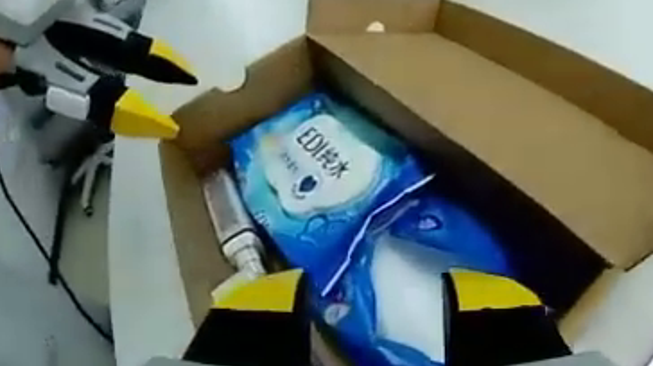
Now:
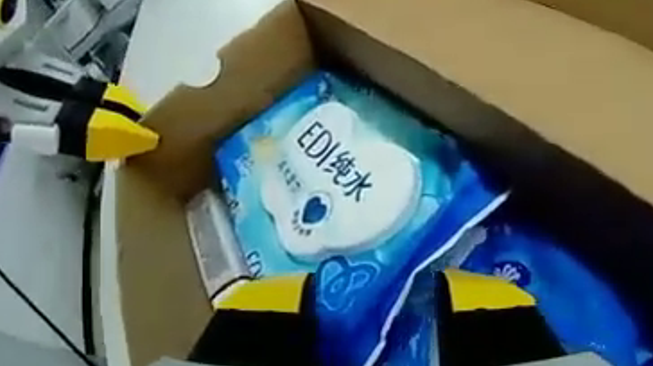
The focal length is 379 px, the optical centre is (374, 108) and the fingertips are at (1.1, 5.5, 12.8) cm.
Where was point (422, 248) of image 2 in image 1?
[375, 205]
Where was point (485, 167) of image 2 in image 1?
[421, 159]
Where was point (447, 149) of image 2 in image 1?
[400, 149]
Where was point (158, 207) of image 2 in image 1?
[182, 179]
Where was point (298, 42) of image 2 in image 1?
[304, 69]
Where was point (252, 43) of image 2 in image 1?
[270, 66]
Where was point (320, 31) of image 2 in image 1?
[320, 63]
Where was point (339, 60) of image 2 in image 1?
[332, 85]
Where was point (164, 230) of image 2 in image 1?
[186, 195]
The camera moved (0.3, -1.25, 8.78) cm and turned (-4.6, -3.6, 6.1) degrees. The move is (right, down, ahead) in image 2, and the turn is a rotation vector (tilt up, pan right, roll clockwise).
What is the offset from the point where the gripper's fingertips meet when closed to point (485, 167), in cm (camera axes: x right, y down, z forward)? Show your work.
Same point in image 1: (421, 159)
Lens distortion: small
With the camera's turn undone = (421, 159) rotated by (4.6, 3.6, -6.1) degrees = (449, 122)
Disparity in y = 122 - 167 = -45 px
Pixels from centre = 122 - 108 = 14 px
Depth = (focal length * move down - pixels from centre * move ahead) / disparity = (379 * (-1.25) - 14 * 8.78) / (-45) = (-473.75 - 122.92) / (-45) = -596.67 / (-45) = 13.3 cm
Right of the camera: about 4.0 cm
Down from the camera: about 2.2 cm
Offset = (right, down, depth) - fingertips = (4.0, 2.2, 13.3) - (1.1, 5.5, 12.8) = (2.9, -3.3, 0.5) cm
Would the fingertips close on that exact spot? no
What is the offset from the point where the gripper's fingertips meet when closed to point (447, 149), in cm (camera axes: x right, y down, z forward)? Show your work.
Same point in image 1: (400, 149)
Lens distortion: small
With the camera's turn undone = (400, 149) rotated by (4.6, 3.6, -6.1) degrees = (426, 114)
Disparity in y = 114 - 149 = -35 px
Pixels from centre = 114 - 108 = 6 px
Depth = (focal length * move down - pixels from centre * move ahead) / disparity = (379 * (-1.25) - 6 * 8.78) / (-35) = (-473.75 - 52.68) / (-35) = -526.43 / (-35) = 15.0 cm
Right of the camera = (x - centre x) * depth / focal length = (447 - 374) * 15.0 / 379 = 2.9 cm
Down from the camera = (y - centre y) * depth / focal length = (149 - 108) * 15.0 / 379 = 1.6 cm
Offset = (right, down, depth) - fingertips = (2.9, 1.6, 15.0) - (1.1, 5.5, 12.8) = (1.8, -3.9, 2.2) cm
Would the fingertips close on that exact spot? no
